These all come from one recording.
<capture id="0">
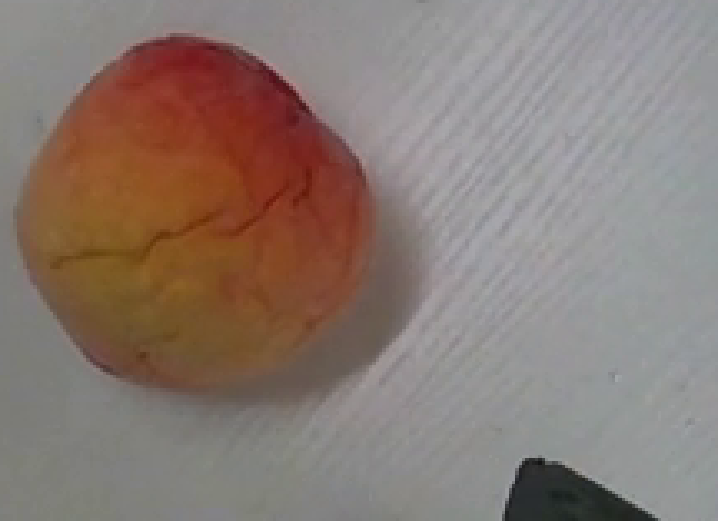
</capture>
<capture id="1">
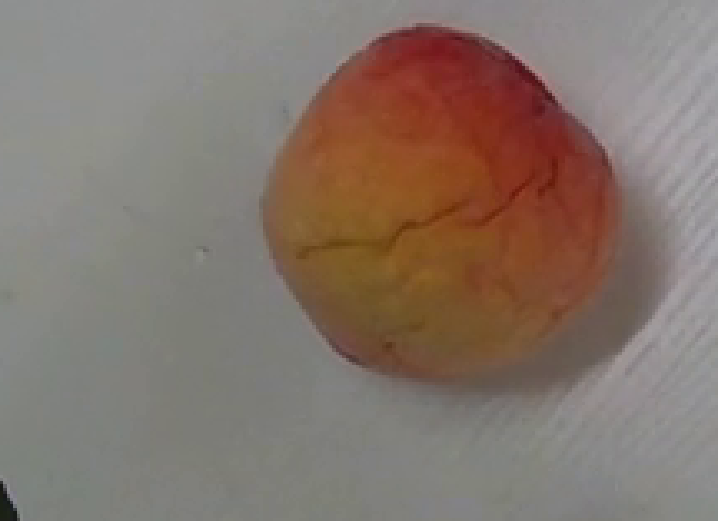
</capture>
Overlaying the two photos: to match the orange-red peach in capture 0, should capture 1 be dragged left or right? left
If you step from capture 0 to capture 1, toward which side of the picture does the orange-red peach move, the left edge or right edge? right edge
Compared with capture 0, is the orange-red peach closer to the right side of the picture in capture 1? yes
